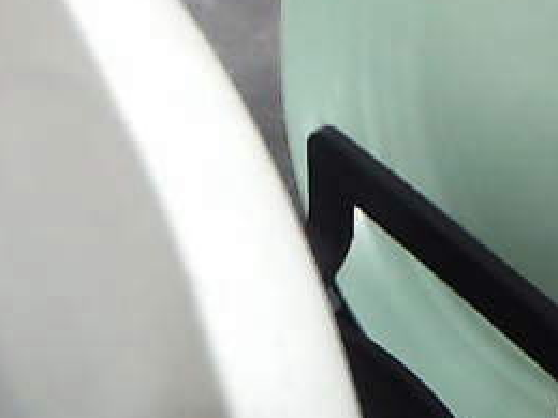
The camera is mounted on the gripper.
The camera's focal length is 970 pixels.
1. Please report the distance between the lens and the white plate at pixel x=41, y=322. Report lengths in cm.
Around 17.8 cm.
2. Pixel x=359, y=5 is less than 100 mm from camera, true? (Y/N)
N.
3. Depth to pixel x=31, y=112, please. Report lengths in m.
Around 0.168 m.
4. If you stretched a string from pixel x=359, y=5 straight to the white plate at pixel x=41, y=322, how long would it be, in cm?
Around 14.3 cm.
